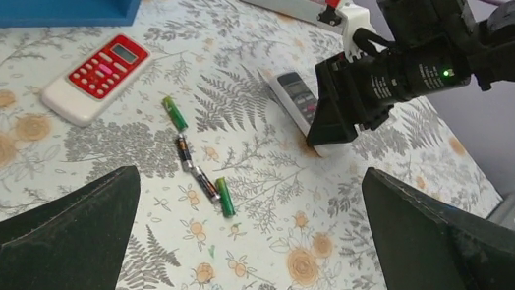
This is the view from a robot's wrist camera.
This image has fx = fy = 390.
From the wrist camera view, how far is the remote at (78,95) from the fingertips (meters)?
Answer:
0.294
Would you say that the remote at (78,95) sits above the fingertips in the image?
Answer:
yes
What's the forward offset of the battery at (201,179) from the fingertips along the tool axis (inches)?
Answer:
5.5
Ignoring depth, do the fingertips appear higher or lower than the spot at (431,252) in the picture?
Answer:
higher
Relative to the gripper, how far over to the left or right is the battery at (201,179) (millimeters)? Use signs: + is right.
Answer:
-56
